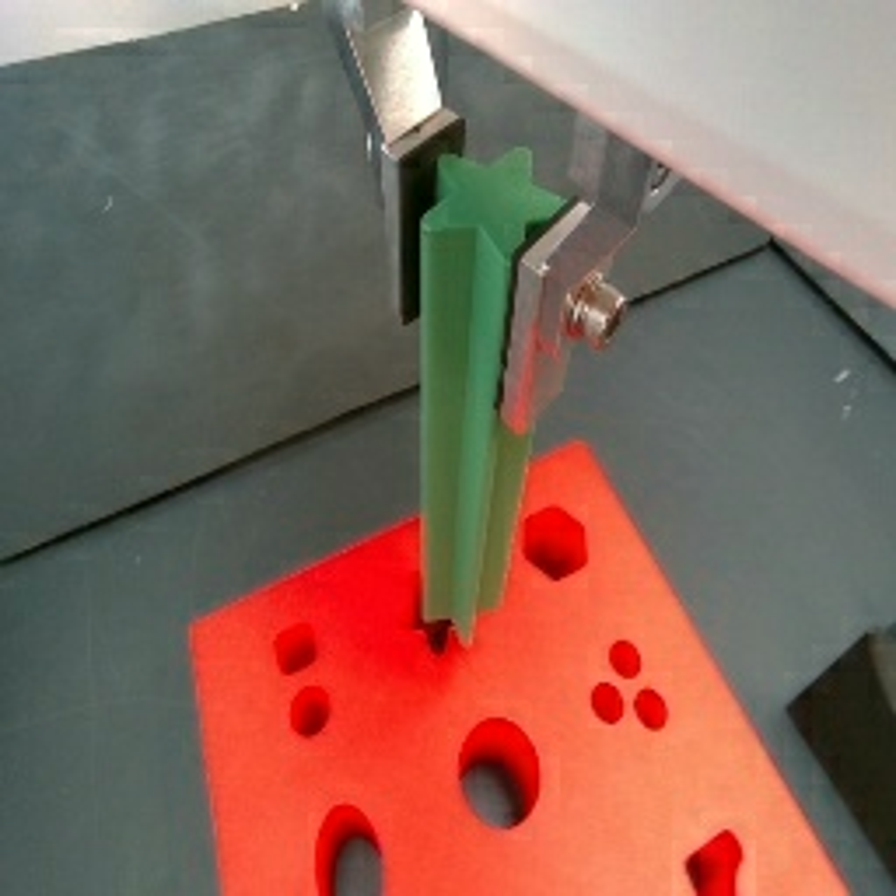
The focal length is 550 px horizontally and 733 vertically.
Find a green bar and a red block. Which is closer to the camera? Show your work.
Green bar: at (474, 467), depth ≈ 16.5 cm
Red block: at (327, 712), depth ≈ 26.4 cm
Compare the depths: 16.5 < 26.4
Answer: green bar
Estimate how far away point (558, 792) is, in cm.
23.4
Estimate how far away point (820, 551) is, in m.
0.350
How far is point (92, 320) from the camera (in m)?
0.336
